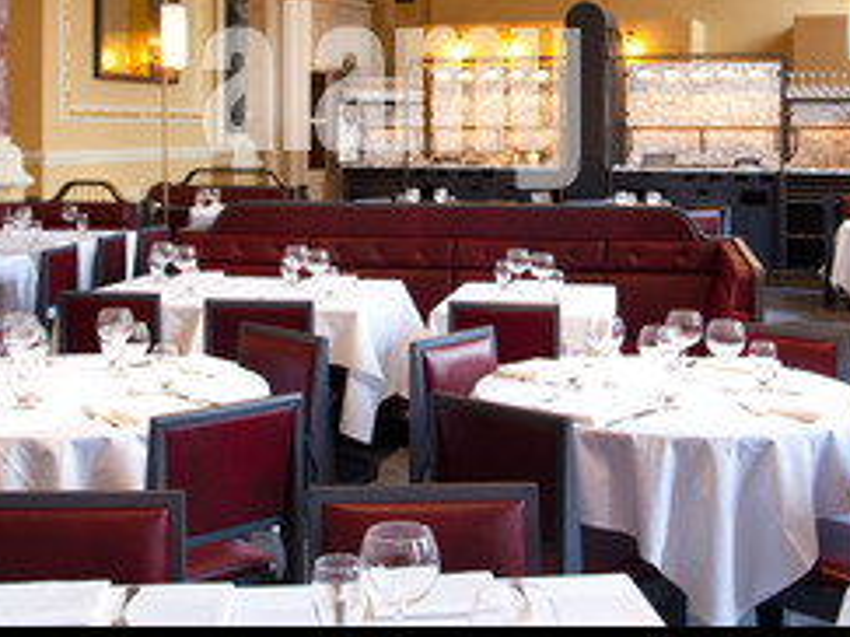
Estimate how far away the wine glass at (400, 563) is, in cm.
172.7
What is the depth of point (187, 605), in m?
1.902
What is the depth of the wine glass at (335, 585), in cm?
174.2
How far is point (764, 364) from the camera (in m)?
3.359
